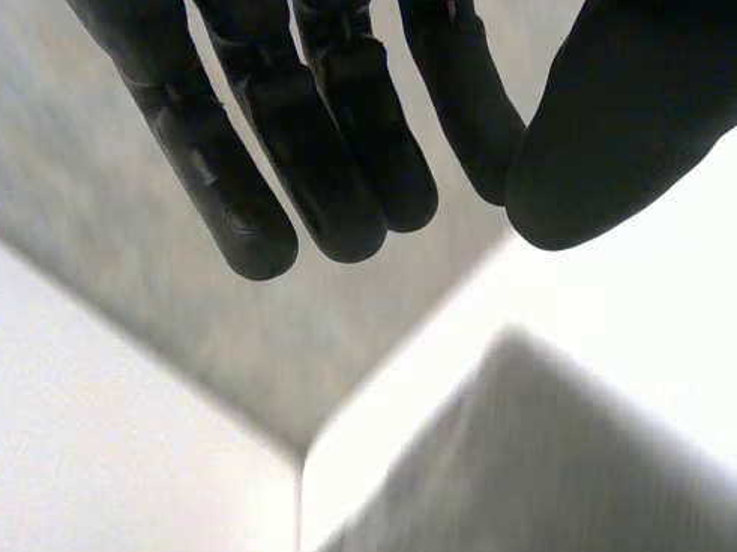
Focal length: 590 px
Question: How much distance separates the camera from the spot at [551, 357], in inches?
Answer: approx. 14 in

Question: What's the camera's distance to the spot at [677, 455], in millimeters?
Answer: approx. 256 mm

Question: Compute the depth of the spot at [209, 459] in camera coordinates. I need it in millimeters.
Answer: approx. 536 mm

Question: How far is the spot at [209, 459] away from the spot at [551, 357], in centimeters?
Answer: approx. 33 cm

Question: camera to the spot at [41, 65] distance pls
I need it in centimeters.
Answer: approx. 53 cm

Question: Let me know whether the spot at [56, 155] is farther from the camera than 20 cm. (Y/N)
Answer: Y

